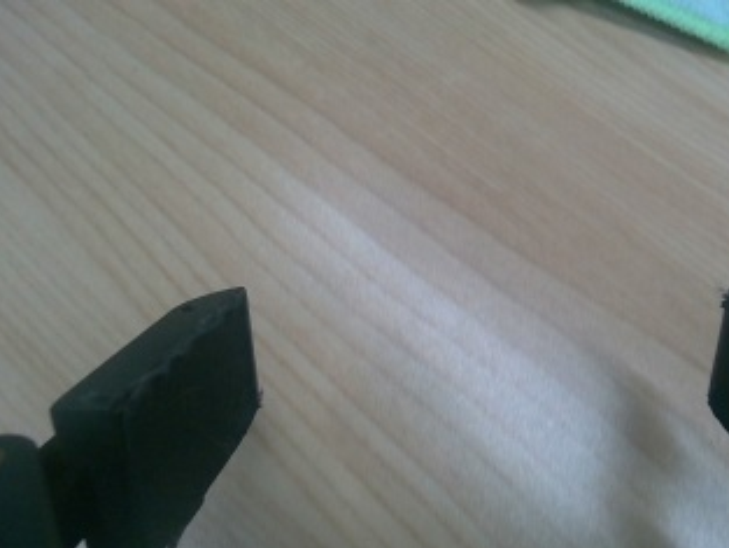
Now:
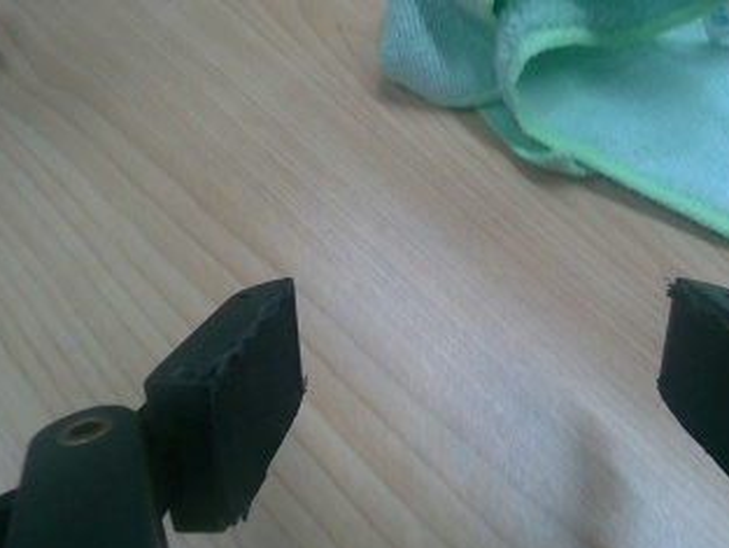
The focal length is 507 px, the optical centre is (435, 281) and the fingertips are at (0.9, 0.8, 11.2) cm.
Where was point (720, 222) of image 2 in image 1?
[701, 27]
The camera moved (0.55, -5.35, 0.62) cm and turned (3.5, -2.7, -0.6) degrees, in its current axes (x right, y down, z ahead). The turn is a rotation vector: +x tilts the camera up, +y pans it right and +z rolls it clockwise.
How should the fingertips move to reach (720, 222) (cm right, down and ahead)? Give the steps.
In image 1: (701, 27)
Lens distortion: small
Corrected for the turn = (701, 27) rotated by (-3.5, 2.7, 0.6) degrees = (727, 62)
Shift in y = 62 − 222 = -160 px
Pixels from centre = 62 − 281 = -219 px
Depth = (focal length × move down − pixels from centre × move ahead) / shift = (507 × (-5.35) − (-219) × 0.62) / (-160) = (-2712.45 − (-135.78)) / (-160) = -2576.67 / (-160) = 16.1 cm
Right of the camera = (x − centre x) × depth / focal length = (720 − 435) × 16.1 / 507 = 9.1 cm
Down from the camera = (y − centre y) × depth / focal length = (222 − 281) × 16.1 / 507 = -1.9 cm
From the fingertips = (right, down, depth) − fingertips = (9.1, -1.9, 16.1) − (0.9, 0.8, 11.2) = (8.2, -2.7, 4.9) cm
Between the fingers? no
